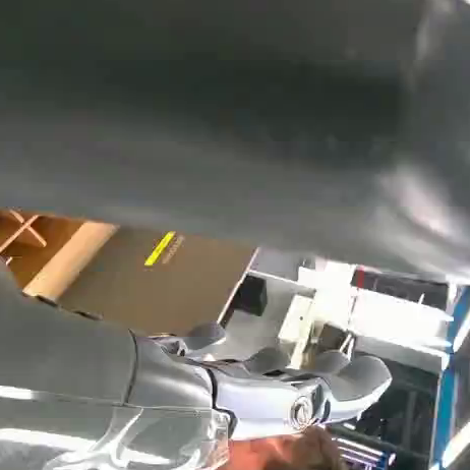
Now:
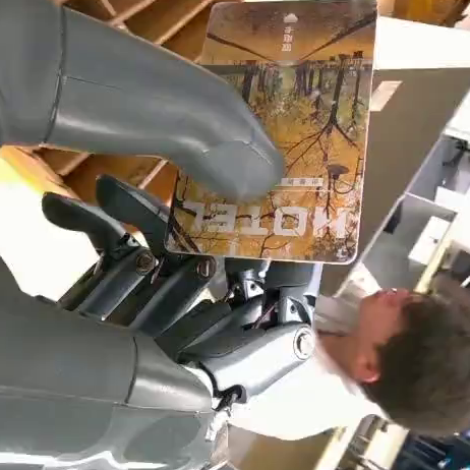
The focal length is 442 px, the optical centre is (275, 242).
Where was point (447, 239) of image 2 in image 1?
[311, 316]
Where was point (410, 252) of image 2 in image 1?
[279, 331]
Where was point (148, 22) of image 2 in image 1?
out of view
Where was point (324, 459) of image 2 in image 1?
out of view
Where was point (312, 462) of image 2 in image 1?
out of view
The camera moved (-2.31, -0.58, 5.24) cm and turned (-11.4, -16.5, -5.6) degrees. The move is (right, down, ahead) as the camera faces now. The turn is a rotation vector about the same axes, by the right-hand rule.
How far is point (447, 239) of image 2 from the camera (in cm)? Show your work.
Match in image 1: (311, 316)
Lens distortion: small
Corrected for the turn = (311, 316) rotated by (11.4, 16.5, 5.6) degrees = (441, 239)
Shift in x = 441 - 447 = -6 px, too small to triangulate
Estimated depth ≈ 294.9 cm
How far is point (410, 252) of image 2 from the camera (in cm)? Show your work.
Match in image 1: (279, 331)
Lens distortion: small
Corrected for the turn = (279, 331) rotated by (11.4, 16.5, 5.6) degrees = (404, 250)
Shift in x = 404 - 410 = -6 px, too small to triangulate
Estimated depth ≈ 294.9 cm
